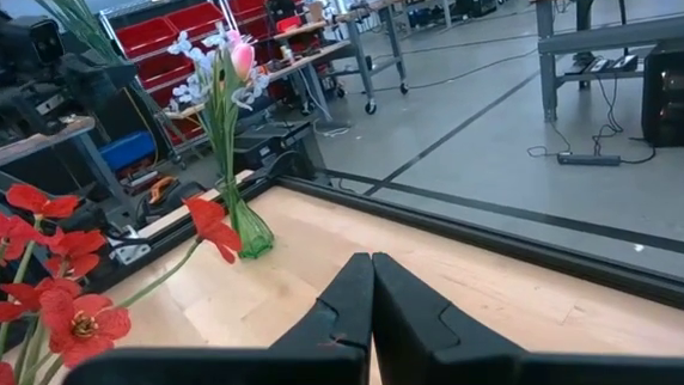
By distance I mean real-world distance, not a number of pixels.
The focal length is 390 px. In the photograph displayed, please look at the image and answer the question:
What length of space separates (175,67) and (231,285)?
13.169 feet

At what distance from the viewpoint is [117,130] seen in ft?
11.89

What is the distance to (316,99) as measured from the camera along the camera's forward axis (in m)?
3.95

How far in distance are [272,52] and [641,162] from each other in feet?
11.97

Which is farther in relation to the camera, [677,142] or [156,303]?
[677,142]

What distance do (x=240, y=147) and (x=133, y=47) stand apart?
7.820 ft

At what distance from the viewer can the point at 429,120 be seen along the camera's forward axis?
3379 millimetres

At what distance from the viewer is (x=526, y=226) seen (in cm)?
182.0

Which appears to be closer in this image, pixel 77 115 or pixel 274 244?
pixel 77 115

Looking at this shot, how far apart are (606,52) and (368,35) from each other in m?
2.64

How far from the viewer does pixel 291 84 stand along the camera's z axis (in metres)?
4.57

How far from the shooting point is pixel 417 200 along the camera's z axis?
2.30 metres

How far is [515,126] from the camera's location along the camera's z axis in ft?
9.06

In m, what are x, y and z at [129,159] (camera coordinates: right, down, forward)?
(-1.943, -0.300, 3.488)

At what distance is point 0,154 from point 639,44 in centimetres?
347.5

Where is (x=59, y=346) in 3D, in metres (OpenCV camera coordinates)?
(-0.102, 0.055, 0.135)

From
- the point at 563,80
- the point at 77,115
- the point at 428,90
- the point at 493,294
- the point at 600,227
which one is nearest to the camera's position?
the point at 493,294

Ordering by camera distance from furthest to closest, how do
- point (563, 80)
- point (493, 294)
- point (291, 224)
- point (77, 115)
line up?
1. point (563, 80)
2. point (291, 224)
3. point (77, 115)
4. point (493, 294)

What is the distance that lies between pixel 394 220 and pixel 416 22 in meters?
5.64

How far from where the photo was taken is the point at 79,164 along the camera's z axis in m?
2.85

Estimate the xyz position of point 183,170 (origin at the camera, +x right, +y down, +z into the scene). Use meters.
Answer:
(-1.467, -0.204, 3.544)

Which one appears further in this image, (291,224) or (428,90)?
(428,90)

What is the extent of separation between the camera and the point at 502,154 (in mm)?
2472
